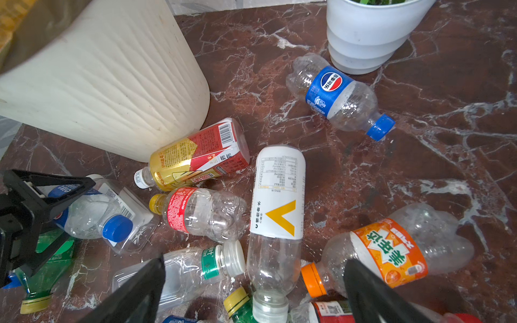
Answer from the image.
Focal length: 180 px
If the blue-labelled bottle near 335,95 were moved to the opposite side of the gripper, would it then be to the right of the gripper from the camera's view?

no

Turn this photo 90° to the right: does the orange-labelled bottle near 392,252 end up above or below the white-labelled bottle near 276,201?

below

Two claims: the white-labelled bottle near 276,201 is to the left of the orange-labelled bottle near 392,252, or the white-labelled bottle near 276,201 is to the right of the orange-labelled bottle near 392,252, from the camera's view. Which direction appears in the true claim: right or left?

left

If y coordinates were measured upward from the bottom edge of the photo, which of the white-labelled bottle near 276,201 or the blue-labelled bottle near 335,95 would have the larger y?

the blue-labelled bottle

